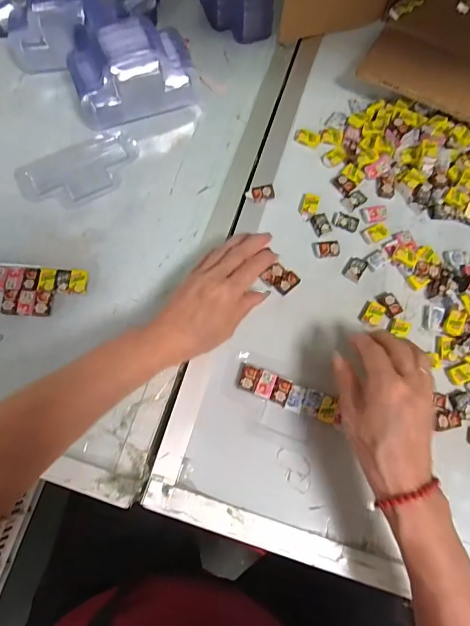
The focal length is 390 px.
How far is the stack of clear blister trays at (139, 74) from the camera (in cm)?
46.2
